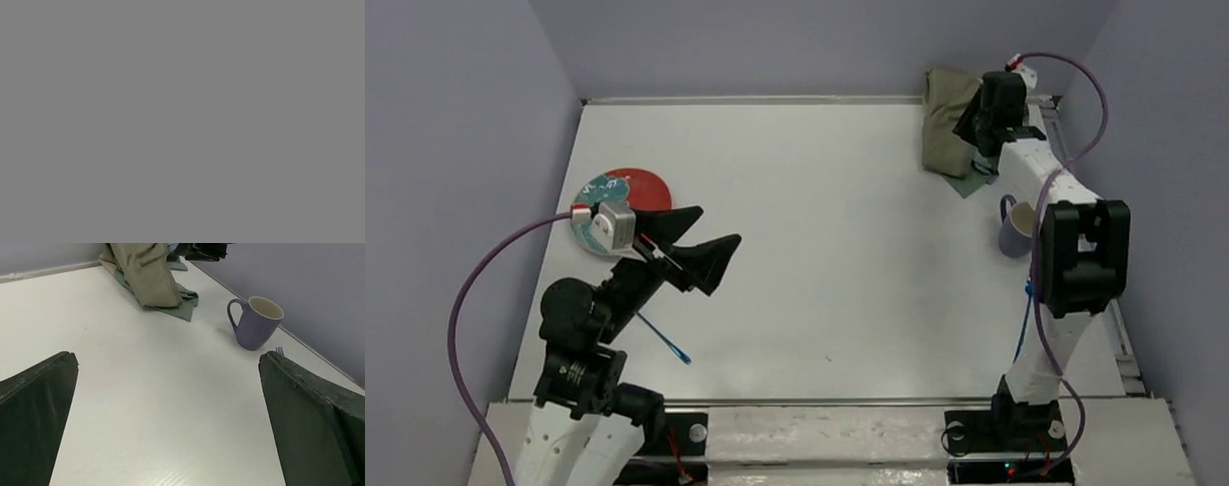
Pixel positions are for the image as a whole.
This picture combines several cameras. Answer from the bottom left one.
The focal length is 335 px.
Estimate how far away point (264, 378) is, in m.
0.140
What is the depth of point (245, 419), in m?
0.581
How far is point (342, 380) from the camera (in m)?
0.787
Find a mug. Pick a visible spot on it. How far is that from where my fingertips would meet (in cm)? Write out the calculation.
Where the fingertips would meet: at (167, 354), depth: about 14.9 cm
Mug: at (255, 322), depth: about 70.6 cm
Forward = object depth - fingertip depth = 70.6 - 14.9 = 55.7 cm
Right of the fingertips: about 16.4 cm
Down from the fingertips: about -0.8 cm
Straight-line distance = sqrt(forward^2 + right^2 + down^2) = sqrt(55.7^2 + 16.4^2 + (-0.8)^2) = 58.1 cm
